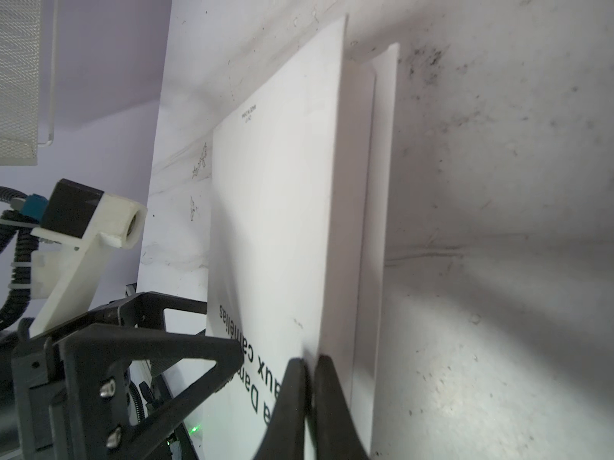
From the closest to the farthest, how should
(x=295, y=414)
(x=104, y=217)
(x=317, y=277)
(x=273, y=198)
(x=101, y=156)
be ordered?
1. (x=295, y=414)
2. (x=317, y=277)
3. (x=273, y=198)
4. (x=104, y=217)
5. (x=101, y=156)

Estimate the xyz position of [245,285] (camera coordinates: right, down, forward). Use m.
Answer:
(-0.036, 0.031, 0.154)

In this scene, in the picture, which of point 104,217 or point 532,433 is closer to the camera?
point 532,433

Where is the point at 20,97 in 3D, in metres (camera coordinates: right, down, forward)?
(-0.290, -0.125, 0.258)

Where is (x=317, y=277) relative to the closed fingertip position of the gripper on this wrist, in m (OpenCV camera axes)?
(0.004, -0.032, -0.003)

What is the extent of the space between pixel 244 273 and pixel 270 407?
0.217ft

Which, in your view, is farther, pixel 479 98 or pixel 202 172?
pixel 202 172

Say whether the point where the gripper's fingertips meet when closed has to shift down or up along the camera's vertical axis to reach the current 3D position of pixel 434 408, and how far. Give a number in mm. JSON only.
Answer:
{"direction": "down", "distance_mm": 33}

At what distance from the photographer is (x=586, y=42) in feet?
0.30

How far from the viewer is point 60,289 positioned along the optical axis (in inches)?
5.92

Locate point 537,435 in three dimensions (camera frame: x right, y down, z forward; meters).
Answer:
(0.089, 0.075, 0.102)

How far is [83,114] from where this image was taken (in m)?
0.38

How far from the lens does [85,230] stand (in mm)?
162

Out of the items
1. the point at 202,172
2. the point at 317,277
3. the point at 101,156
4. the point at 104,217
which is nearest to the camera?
the point at 317,277

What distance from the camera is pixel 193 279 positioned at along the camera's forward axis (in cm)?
31.2

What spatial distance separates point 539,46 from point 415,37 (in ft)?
0.18

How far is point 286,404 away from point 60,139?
0.50m

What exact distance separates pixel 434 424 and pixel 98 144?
0.53m

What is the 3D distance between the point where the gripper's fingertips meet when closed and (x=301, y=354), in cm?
0.6

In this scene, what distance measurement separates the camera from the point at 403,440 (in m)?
0.14

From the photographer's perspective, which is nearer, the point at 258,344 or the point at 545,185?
the point at 545,185

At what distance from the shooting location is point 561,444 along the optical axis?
9.7 centimetres

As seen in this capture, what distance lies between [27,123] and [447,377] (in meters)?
0.43

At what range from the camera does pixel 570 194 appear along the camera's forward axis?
9.4cm

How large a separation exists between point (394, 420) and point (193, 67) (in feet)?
1.26

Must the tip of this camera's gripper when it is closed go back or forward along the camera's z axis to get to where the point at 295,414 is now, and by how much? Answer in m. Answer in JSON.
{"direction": "back", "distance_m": 0.028}

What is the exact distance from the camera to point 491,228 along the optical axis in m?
0.11
